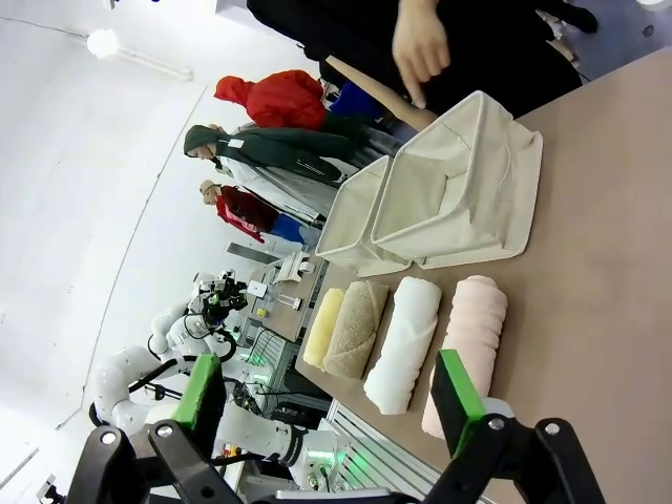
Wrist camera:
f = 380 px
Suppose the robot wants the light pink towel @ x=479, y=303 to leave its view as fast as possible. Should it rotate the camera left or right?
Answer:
left
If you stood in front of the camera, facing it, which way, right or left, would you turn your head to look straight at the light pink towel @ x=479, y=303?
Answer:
left
